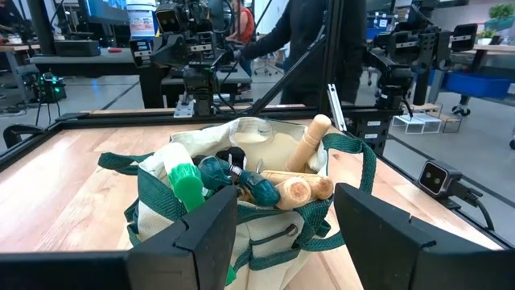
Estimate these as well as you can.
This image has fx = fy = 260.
Operator: The wooden tool handle seen at column 320, row 182: nearer than 1 inch to the end effector's fingertips? Answer yes or no.
Robot: no
